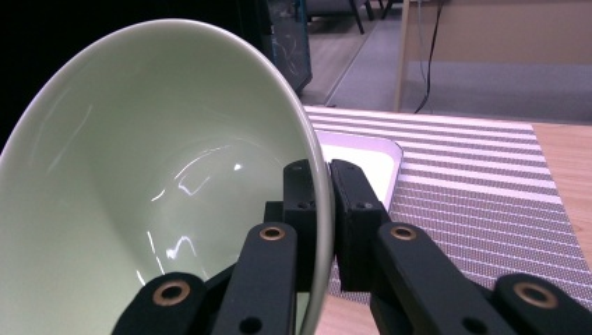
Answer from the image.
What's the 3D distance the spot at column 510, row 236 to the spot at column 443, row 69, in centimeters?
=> roughly 222.1 cm
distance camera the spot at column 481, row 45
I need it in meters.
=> roughly 1.309 m
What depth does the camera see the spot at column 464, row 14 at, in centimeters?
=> roughly 126.8 cm
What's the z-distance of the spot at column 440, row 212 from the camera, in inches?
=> roughly 11.5 in
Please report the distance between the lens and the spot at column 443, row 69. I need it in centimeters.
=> roughly 215.2 cm
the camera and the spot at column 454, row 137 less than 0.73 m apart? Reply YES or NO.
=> YES
